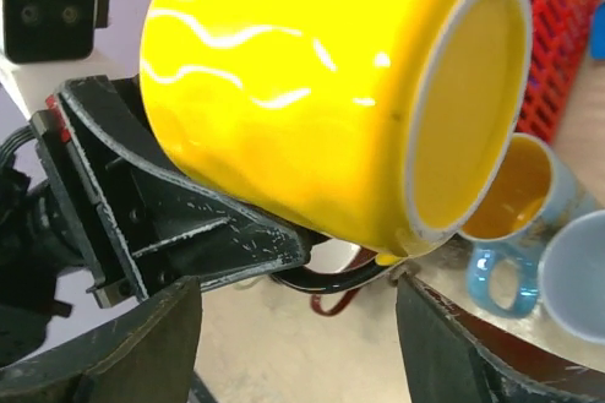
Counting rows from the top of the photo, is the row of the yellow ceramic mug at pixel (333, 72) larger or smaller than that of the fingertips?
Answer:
smaller
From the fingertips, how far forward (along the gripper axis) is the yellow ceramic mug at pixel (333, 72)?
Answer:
0.010 m
